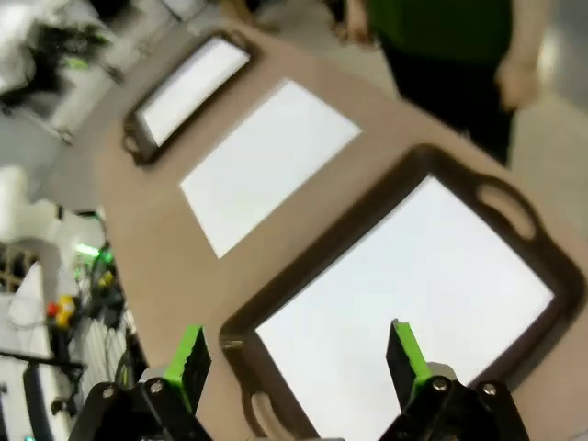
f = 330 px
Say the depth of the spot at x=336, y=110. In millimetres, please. 516
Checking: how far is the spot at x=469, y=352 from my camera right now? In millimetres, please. 305
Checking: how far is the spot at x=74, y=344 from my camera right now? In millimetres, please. 840
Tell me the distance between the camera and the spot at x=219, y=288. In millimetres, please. 490
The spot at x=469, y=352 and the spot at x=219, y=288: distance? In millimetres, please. 356
